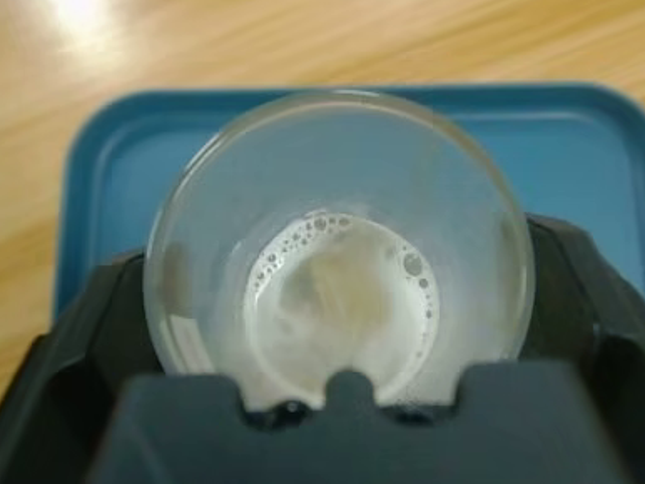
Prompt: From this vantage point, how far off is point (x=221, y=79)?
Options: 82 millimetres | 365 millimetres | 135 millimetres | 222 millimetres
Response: 222 millimetres

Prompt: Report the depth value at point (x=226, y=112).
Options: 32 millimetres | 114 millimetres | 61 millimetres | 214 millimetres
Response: 214 millimetres

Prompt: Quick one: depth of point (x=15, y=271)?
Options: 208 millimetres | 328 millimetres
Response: 208 millimetres

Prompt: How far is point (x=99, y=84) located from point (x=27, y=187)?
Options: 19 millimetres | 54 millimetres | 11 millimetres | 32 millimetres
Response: 54 millimetres

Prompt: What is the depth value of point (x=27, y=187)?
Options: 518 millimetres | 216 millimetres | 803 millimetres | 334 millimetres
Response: 216 millimetres

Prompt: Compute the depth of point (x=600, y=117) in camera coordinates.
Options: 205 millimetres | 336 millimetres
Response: 205 millimetres

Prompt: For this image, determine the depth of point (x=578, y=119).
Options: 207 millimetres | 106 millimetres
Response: 207 millimetres

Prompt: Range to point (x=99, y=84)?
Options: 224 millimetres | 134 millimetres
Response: 224 millimetres

